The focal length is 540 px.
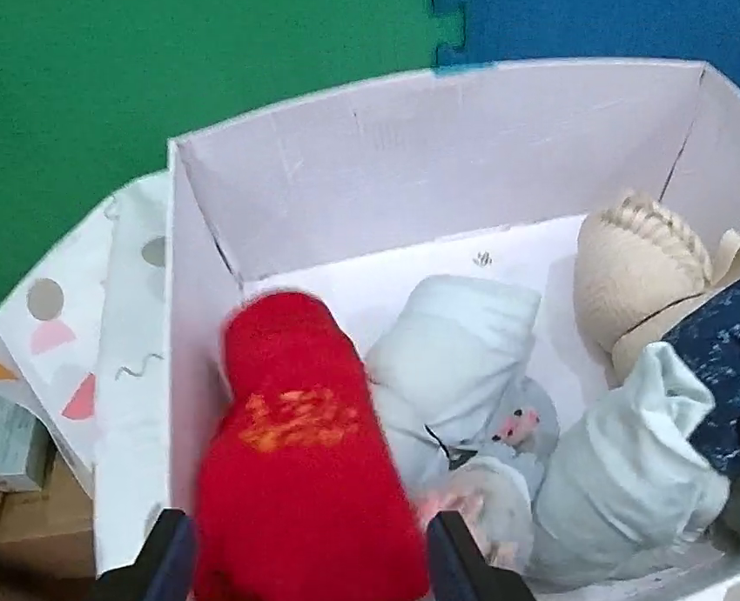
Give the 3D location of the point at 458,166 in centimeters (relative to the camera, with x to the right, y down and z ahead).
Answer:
(4.8, -7.2, 27.9)

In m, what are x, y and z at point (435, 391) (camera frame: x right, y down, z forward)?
(0.025, 0.034, 0.200)

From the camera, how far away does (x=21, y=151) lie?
0.342 meters

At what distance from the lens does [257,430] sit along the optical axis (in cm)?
15.1

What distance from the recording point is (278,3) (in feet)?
1.059

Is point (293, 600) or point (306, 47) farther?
point (306, 47)

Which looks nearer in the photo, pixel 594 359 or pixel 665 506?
pixel 665 506

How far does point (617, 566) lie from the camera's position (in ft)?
0.579

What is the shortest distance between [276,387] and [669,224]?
0.198 meters

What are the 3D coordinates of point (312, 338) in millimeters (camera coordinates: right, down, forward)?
(-19, 13, 180)

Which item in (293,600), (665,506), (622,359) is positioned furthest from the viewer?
(622,359)

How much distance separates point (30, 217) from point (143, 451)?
0.870ft

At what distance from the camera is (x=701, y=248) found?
0.223 metres

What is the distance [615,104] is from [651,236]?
0.083 m

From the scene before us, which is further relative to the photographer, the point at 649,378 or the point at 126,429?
the point at 126,429

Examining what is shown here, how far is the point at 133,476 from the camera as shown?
246 mm

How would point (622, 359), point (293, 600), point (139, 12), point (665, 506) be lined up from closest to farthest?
point (293, 600)
point (665, 506)
point (622, 359)
point (139, 12)

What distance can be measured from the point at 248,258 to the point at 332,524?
193mm

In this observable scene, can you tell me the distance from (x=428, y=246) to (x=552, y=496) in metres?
0.174

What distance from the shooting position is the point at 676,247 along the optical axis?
0.223 metres

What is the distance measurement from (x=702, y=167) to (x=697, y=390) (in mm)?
187

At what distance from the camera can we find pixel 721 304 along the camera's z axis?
7.14 inches

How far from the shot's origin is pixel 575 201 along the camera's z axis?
1.024ft
